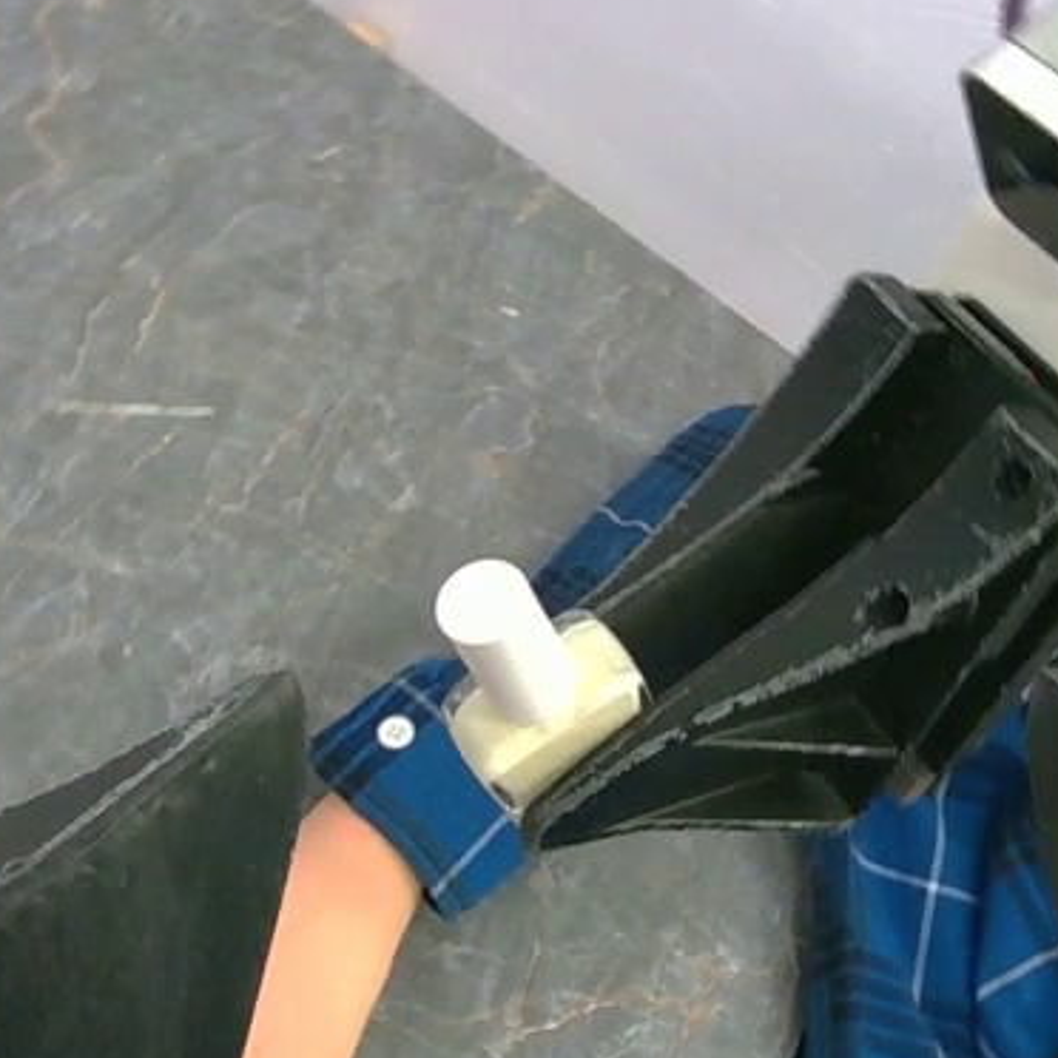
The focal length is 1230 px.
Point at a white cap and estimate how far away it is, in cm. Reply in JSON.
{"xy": [493, 618], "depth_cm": 19.6}
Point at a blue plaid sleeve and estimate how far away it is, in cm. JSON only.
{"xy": [385, 752], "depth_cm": 43.1}
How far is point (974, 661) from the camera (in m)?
0.241
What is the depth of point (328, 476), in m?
0.567
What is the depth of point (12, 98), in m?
0.636
